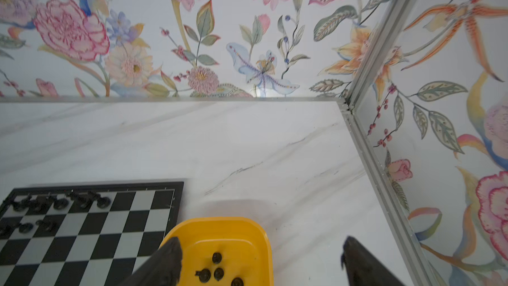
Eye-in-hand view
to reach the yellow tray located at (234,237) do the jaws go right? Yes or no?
No.
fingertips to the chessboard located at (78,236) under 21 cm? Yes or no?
No.
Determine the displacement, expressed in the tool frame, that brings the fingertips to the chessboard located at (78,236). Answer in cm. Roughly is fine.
Left 30 cm; down 19 cm; forward 16 cm.
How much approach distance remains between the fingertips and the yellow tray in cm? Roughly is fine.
Roughly 17 cm.
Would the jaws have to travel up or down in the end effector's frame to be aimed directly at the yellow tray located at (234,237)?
Down.
